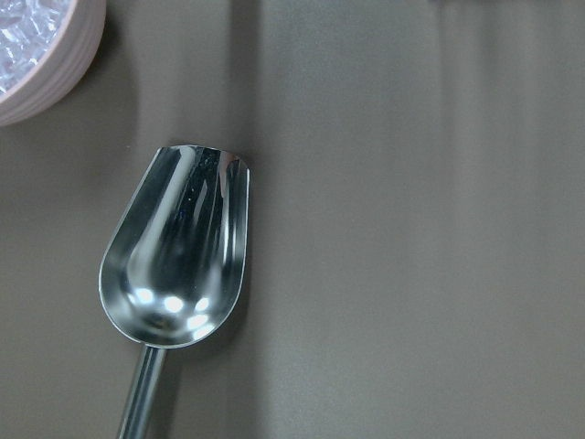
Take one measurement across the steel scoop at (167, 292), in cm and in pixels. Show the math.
Physical span ≈ 9.1 cm
Opposite edges: (102, 260), (225, 321)
Apparent span = √((225 − 102)² + (321 − 260)²) = 137 px
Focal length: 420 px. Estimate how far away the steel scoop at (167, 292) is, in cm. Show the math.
Depth = focal length × physical span ÷ apparent span = 420 × 9.1 ÷ 137 = 27.9 cm
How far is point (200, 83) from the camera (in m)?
0.310
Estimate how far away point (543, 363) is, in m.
0.292
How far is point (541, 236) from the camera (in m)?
0.294
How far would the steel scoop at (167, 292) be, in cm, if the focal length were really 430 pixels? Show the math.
Depth = focal length × physical span ÷ apparent span = 430 × 9.1 ÷ 137 = 28.6 cm
